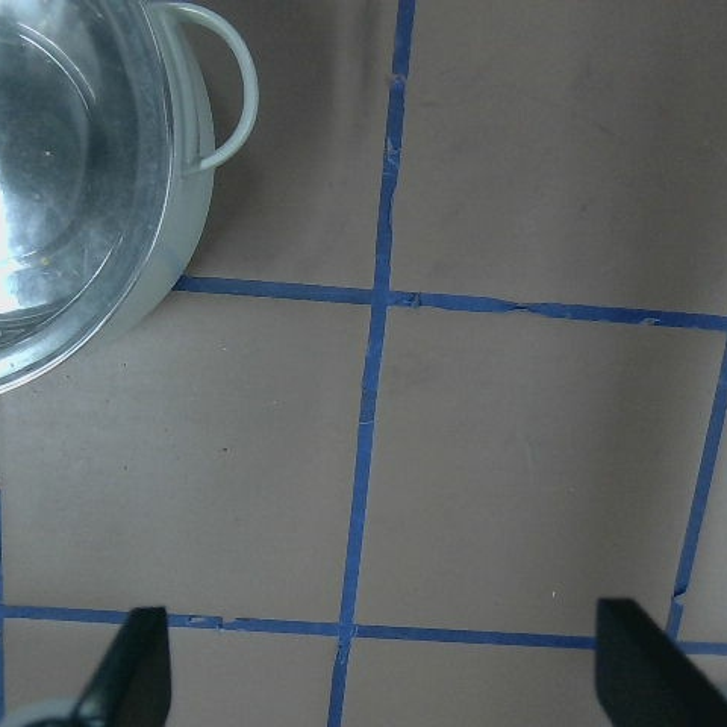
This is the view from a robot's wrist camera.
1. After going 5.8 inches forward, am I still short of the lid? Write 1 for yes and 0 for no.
1
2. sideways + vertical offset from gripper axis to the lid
Left by 7.2 inches and up by 6.3 inches
